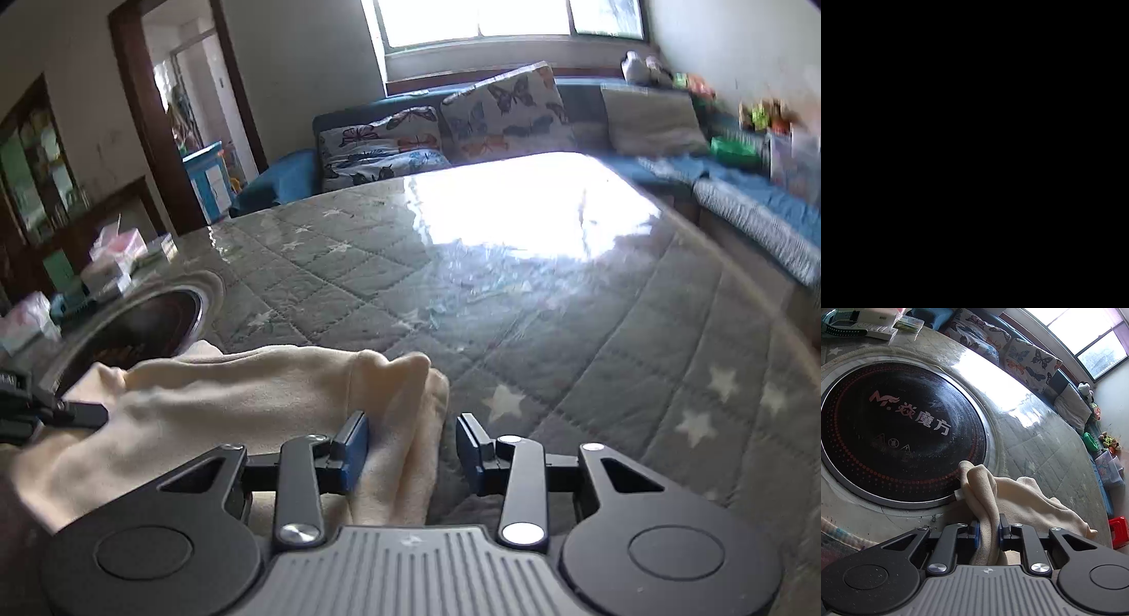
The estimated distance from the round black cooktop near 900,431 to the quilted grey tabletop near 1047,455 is 11.6 inches.
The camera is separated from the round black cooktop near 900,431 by 7.4 inches.
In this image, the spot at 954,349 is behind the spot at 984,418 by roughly 3.3 inches.
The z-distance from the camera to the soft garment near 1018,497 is 7.5 inches.
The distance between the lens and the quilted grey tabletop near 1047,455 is 14.1 inches.
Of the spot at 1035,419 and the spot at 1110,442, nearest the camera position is the spot at 1035,419.
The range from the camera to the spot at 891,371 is 8.9 inches.
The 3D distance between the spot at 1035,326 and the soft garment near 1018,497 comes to 105.4 inches.
